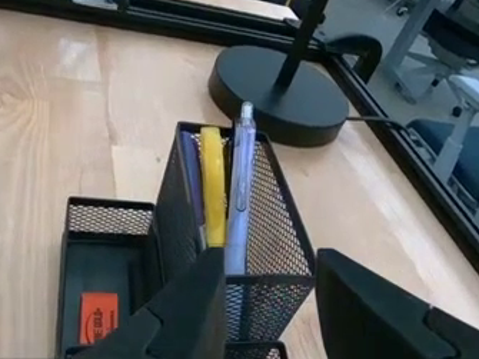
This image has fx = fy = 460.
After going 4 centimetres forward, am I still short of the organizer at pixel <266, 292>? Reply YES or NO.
YES
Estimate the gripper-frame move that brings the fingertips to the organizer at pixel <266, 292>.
right: 0.8 centimetres / down: 5.3 centimetres / forward: 6.8 centimetres
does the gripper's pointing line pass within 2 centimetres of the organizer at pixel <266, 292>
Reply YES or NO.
NO
